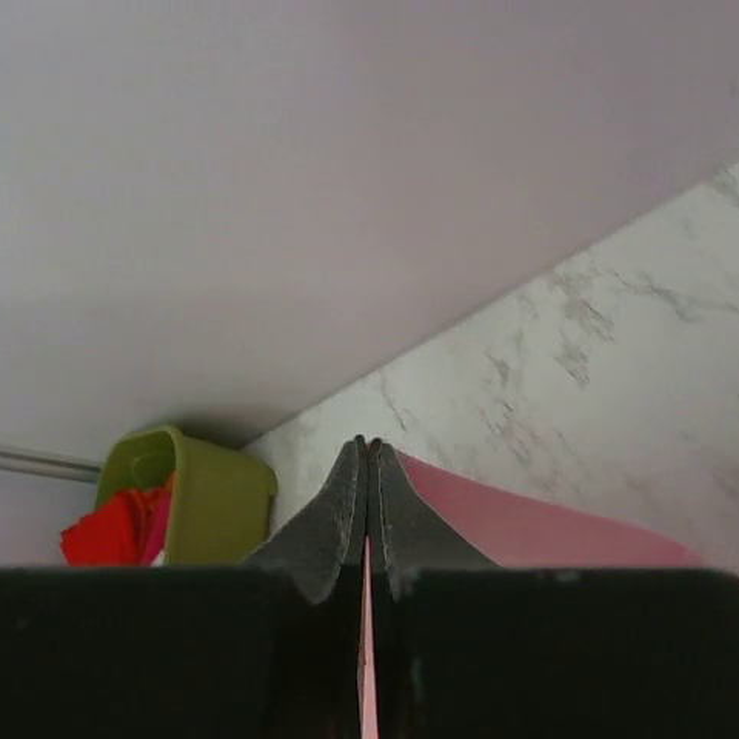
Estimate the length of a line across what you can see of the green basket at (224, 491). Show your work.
Physical size ≈ 15.1 cm
Edges: (165, 551), (207, 442)
Apparent size = √((207 − 165)² + (551 − 442)²) = 117 px
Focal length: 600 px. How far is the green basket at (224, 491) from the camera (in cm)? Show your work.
Depth = focal length × physical size ÷ apparent size = 600 × 15.1 ÷ 117 = 77.4 cm
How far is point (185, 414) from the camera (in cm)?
85.6
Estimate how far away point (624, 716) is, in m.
0.029
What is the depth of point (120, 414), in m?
0.835
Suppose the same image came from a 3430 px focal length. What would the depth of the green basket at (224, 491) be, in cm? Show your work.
Depth = focal length × physical size ÷ apparent size = 3430 × 15.1 ÷ 117 = 442.7 cm
